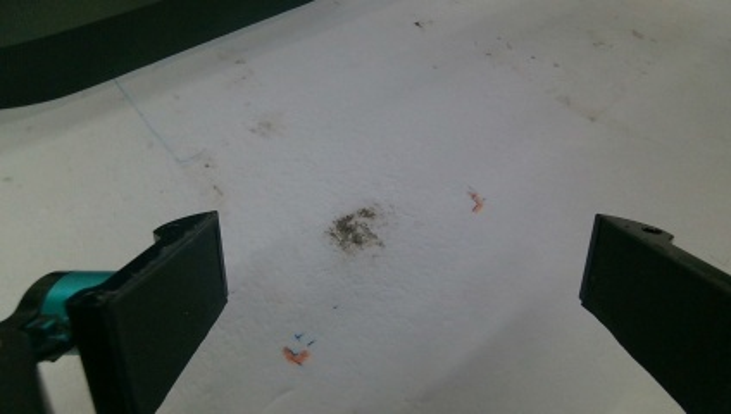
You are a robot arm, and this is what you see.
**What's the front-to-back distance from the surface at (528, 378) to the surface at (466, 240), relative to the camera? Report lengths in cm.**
2.8 cm

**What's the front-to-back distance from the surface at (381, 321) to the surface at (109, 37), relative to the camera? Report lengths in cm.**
5.0 cm

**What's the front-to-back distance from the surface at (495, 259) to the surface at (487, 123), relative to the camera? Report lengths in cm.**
4.2 cm

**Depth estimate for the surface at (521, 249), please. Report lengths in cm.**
15.6 cm

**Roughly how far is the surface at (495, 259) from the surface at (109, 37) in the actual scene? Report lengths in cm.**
21.5 cm

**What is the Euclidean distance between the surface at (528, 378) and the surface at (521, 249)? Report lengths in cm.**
5.1 cm

